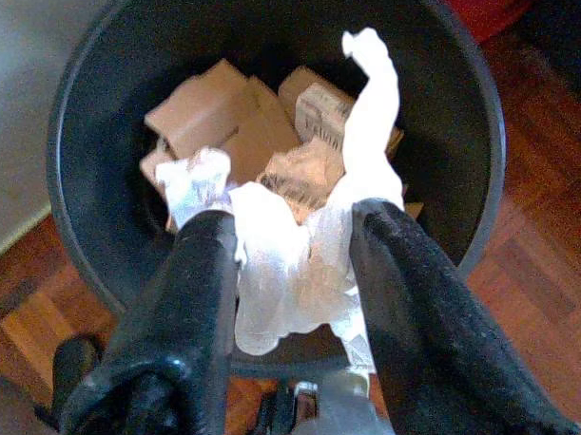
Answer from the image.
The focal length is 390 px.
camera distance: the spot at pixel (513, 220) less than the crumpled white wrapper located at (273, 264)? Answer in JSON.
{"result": false}
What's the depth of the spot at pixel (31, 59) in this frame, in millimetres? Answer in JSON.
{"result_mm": 335}
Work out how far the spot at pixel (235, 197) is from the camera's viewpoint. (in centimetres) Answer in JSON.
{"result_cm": 10.4}
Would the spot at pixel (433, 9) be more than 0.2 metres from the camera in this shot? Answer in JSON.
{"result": true}
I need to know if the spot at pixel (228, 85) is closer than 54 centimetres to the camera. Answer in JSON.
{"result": true}
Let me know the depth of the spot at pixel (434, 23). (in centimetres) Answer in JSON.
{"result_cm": 25.6}
